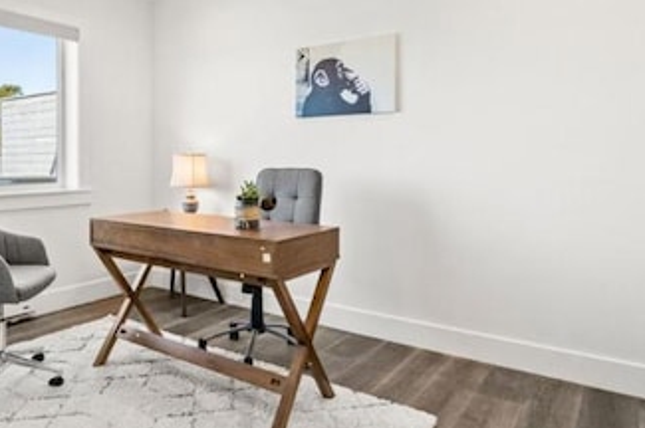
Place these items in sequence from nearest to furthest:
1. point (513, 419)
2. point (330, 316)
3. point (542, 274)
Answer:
point (513, 419), point (542, 274), point (330, 316)

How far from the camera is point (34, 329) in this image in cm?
324

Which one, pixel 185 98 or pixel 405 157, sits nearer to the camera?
pixel 405 157

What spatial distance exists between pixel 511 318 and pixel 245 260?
1.70 metres

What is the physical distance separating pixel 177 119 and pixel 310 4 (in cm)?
150

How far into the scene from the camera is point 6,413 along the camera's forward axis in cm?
219

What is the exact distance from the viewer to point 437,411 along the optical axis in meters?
2.66

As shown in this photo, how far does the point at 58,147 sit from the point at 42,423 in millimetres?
2299

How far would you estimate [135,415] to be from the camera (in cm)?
230

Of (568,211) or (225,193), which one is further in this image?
(225,193)

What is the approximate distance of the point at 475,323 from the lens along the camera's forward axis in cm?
331

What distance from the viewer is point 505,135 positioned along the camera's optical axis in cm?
313

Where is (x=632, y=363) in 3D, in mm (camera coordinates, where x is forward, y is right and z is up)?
(2989, 1428, -685)

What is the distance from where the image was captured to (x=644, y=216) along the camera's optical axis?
290 cm

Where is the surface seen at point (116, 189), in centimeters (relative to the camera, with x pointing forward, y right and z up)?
(415, -174, 21)

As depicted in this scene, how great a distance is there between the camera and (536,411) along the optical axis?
2.75 metres

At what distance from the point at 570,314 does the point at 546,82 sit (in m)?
1.21

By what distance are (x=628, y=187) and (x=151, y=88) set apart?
136 inches

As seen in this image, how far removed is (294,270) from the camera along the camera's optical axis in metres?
2.27

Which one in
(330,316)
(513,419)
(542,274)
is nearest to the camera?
(513,419)

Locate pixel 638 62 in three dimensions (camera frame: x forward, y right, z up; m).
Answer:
(2.82, 1.47, 0.76)

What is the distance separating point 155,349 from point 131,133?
2262 mm
